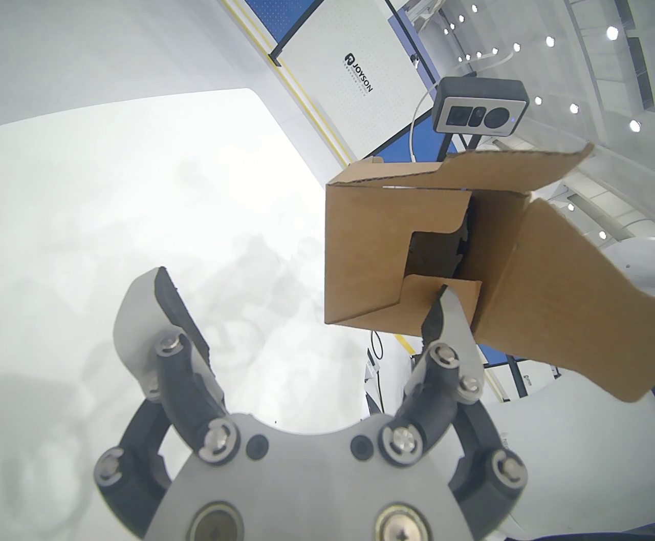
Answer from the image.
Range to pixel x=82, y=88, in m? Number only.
0.858
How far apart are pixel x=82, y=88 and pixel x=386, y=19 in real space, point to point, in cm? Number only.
248.7
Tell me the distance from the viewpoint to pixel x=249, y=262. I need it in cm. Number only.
36.6
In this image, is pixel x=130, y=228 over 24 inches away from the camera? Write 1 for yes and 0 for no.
0
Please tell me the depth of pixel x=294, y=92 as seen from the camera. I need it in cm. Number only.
250.2
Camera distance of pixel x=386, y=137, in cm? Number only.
261.6
